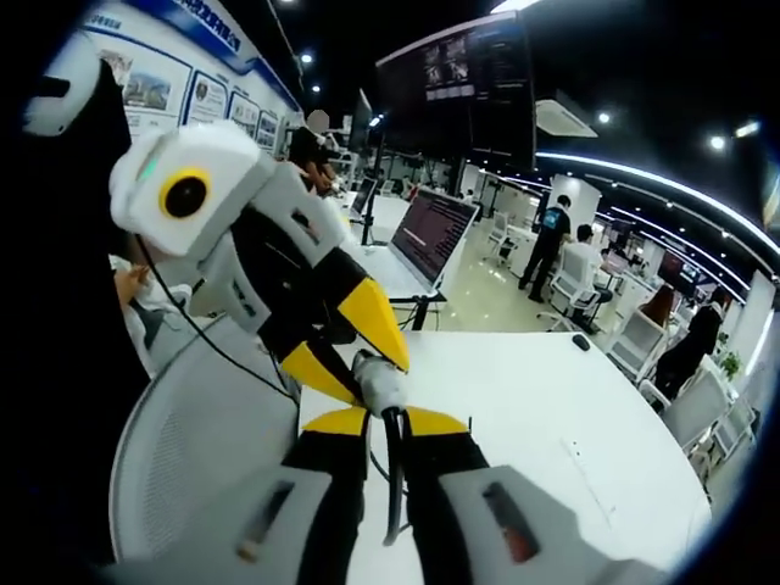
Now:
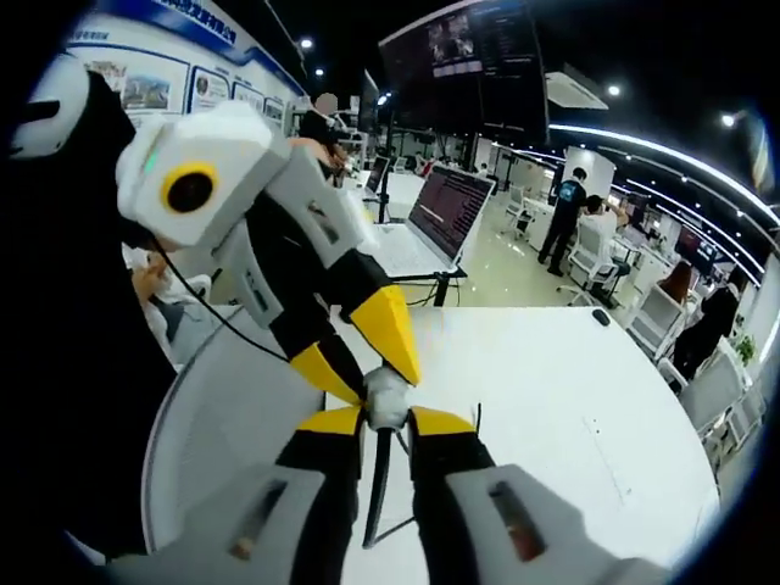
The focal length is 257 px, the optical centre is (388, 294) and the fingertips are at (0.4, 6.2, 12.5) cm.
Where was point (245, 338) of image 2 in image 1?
[219, 351]
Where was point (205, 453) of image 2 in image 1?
[175, 464]
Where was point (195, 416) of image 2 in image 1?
[166, 424]
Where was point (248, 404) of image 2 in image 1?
[220, 417]
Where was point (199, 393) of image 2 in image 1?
[171, 401]
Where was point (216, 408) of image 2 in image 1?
[187, 419]
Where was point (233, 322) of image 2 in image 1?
[209, 334]
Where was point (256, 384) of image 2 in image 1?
[229, 398]
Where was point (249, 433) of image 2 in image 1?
[220, 447]
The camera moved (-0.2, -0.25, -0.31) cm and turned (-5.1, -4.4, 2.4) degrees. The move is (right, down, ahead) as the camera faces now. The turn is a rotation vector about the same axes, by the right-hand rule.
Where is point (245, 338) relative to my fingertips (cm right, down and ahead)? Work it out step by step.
Same point in image 1: (219, 351)
Lens distortion: too large to triangulate
Depth by eye: about 28.3 cm
Right of the camera: about -17.9 cm
Down from the camera: about 5.5 cm
Offset = (right, down, depth) - fingertips = (-17.9, 5.5, 28.3) - (0.4, 6.2, 12.5) = (-18.3, -0.7, 15.8) cm
Would closing now pinch that exact spot? no
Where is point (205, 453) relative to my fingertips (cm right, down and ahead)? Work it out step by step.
Same point in image 1: (175, 464)
Lens distortion: too large to triangulate
Depth by eye: about 17.3 cm
Right of the camera: about -18.8 cm
Down from the camera: about 16.4 cm
Offset = (right, down, depth) - fingertips = (-18.8, 16.4, 17.3) - (0.4, 6.2, 12.5) = (-19.2, 10.2, 4.8) cm
Would closing now pinch that exact spot? no
